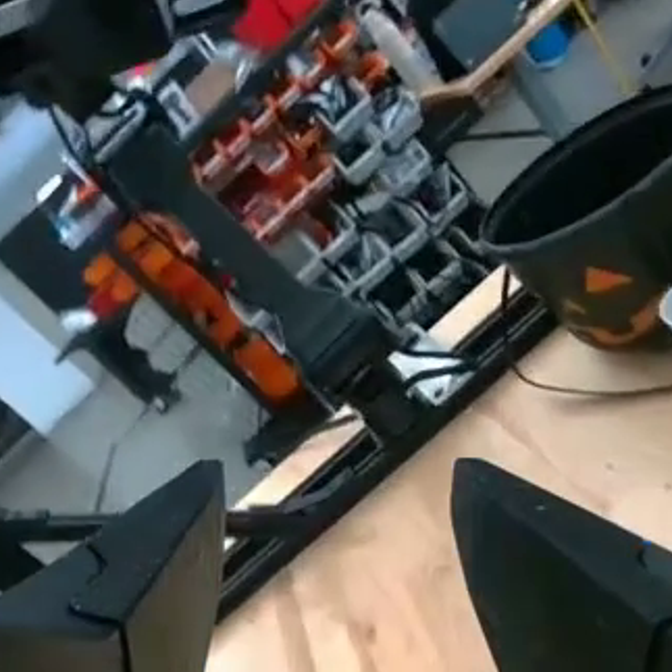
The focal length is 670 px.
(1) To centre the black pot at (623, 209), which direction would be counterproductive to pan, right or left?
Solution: left
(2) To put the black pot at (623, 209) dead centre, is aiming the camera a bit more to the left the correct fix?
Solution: no
